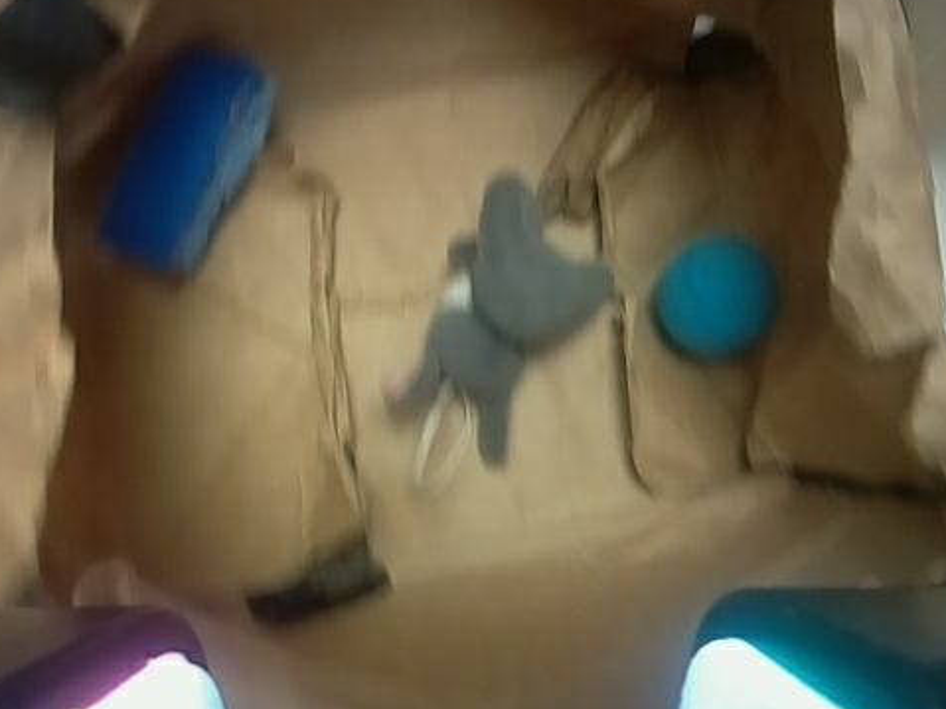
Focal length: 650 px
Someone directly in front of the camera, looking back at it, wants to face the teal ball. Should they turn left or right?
left
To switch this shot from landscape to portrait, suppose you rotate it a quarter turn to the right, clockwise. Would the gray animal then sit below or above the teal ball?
above
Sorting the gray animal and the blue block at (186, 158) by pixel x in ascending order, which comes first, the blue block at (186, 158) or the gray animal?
the blue block
